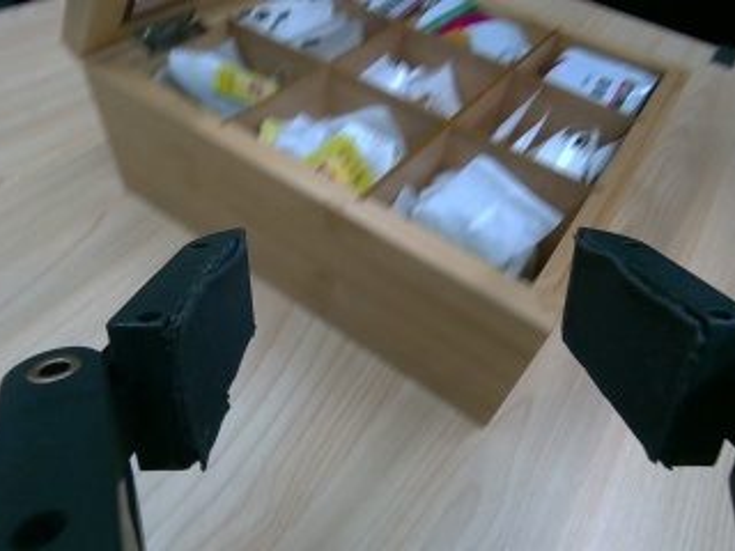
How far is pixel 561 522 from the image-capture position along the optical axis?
189mm

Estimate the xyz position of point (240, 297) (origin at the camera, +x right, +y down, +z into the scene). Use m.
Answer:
(-0.024, 0.004, 0.094)

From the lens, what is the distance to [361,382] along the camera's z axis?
21.7 cm

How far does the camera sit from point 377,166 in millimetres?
224

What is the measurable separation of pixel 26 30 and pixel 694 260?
49.1 cm

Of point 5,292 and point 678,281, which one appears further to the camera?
point 5,292

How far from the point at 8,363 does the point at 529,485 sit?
219 mm

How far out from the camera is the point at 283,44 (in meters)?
0.256

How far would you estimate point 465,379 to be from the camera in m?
0.196

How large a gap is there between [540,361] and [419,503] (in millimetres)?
90

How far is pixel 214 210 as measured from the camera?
0.233m

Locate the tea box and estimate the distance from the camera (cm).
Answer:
[396, 285], 18.6 cm

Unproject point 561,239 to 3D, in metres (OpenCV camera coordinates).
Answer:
(0.076, -0.014, 0.193)

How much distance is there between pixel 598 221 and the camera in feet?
0.622

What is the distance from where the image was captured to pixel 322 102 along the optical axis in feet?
0.820

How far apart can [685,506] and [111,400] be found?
22.3 cm

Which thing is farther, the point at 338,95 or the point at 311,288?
the point at 338,95
